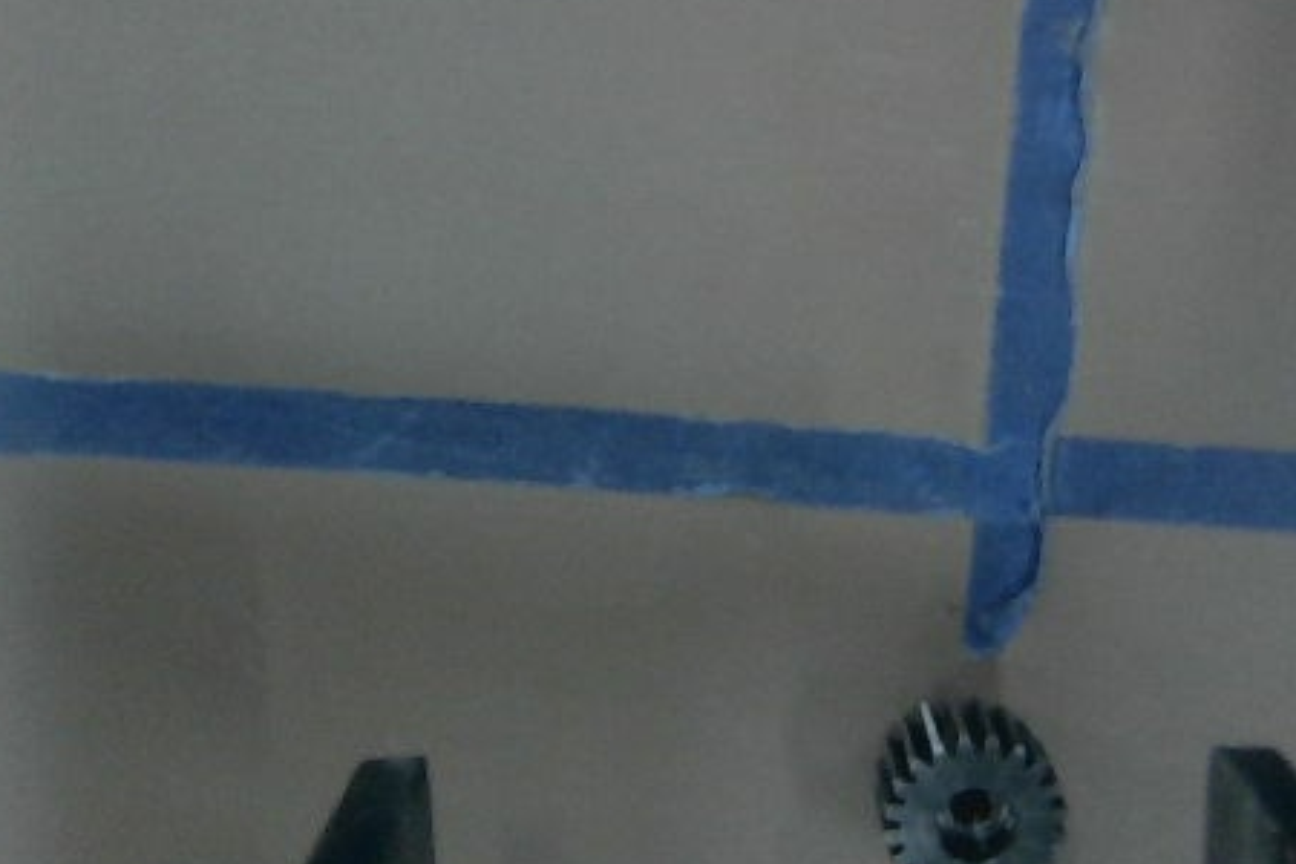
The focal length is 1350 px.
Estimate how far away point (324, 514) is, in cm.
16.6
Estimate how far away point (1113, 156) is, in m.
0.155
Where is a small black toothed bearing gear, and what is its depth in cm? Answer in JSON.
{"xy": [972, 804], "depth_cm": 17.0}
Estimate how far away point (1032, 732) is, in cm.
17.0
